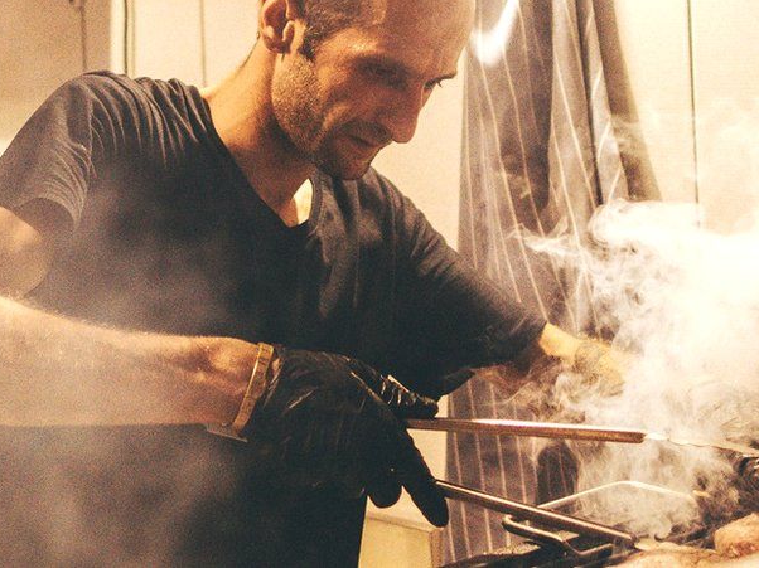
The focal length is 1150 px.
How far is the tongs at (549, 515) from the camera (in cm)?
146.9
